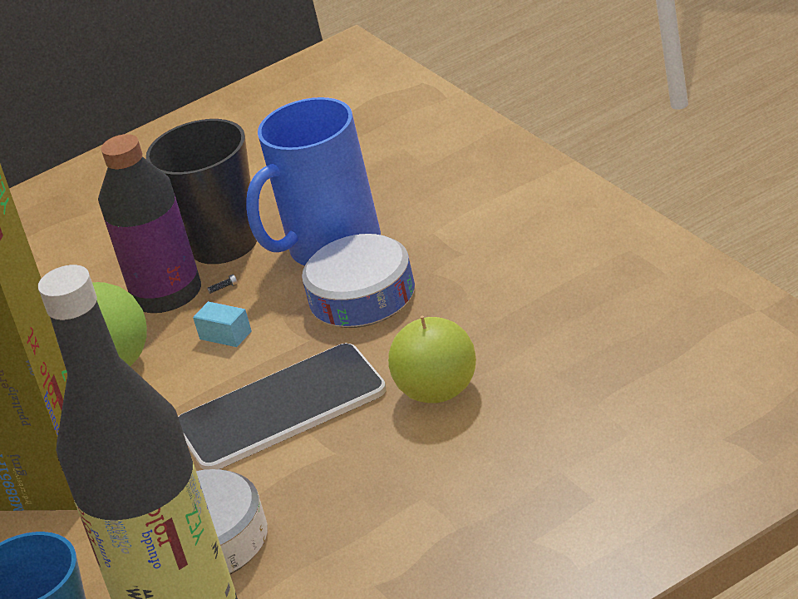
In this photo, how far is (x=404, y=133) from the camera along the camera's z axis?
6.117 ft

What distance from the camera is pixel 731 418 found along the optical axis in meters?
1.47

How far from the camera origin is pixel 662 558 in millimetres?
1368

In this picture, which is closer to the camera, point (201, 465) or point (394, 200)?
point (201, 465)

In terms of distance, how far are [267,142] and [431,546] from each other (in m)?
0.40

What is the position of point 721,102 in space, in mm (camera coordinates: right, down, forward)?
(511, -312, 3356)

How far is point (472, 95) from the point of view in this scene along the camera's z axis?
3.53 metres

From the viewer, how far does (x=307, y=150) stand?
165.1 cm

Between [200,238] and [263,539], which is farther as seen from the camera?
[200,238]

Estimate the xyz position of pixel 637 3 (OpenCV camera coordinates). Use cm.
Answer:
(41.5, -51.3, 367.0)

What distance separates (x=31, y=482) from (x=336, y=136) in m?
0.36

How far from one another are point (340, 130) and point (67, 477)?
19.02 inches

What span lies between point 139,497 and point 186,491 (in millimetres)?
35

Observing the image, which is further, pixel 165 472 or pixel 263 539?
pixel 263 539

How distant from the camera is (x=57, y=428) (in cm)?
148.6

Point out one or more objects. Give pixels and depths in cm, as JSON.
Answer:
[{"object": "block", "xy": [222, 324], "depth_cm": 164.2}, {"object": "can", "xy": [358, 280], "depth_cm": 163.0}]

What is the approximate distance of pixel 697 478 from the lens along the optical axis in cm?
142.4

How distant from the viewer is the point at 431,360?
1.51 m
